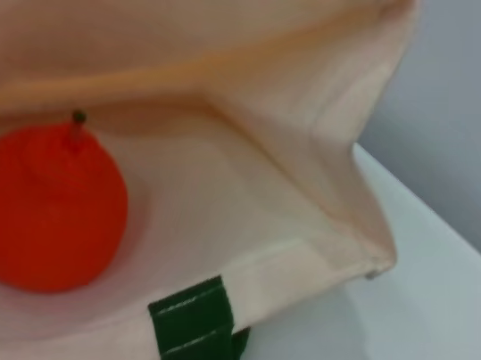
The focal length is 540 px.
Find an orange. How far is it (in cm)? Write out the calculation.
Location: (40, 213)
Endpoints: (17, 130), (64, 289)
Apparent span = √((64 − 17)² + (289 − 130)²) = 166 px
Real span ≈ 8.2 cm
Distance from the camera = focal length × real span / apparent span = 540 × 8.2 / 166 = 26.7 cm
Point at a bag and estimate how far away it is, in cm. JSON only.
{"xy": [203, 146], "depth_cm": 35.5}
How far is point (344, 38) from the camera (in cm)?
25.2
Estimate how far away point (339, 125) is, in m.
0.244
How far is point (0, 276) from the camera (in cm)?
26.6
